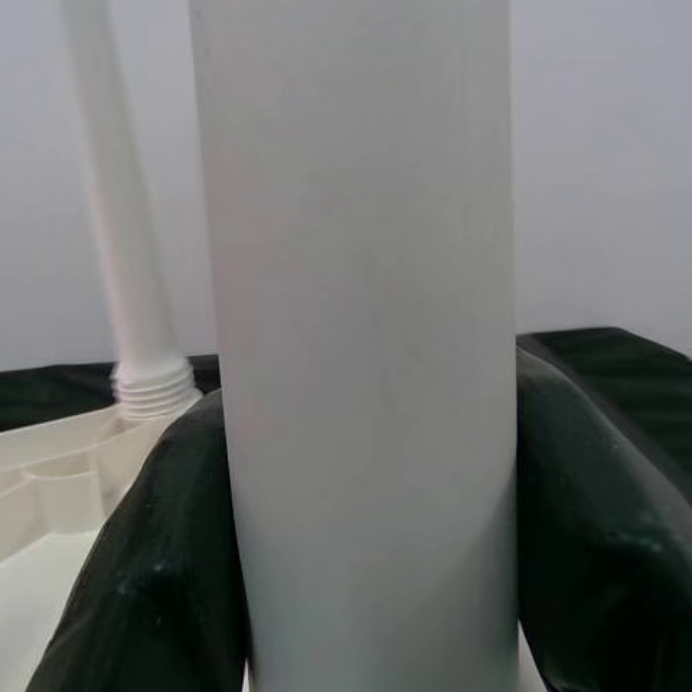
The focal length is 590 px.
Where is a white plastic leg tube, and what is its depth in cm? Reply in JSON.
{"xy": [358, 157], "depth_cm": 5.7}
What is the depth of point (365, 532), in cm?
6.1
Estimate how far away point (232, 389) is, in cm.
6.7
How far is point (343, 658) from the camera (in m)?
0.07
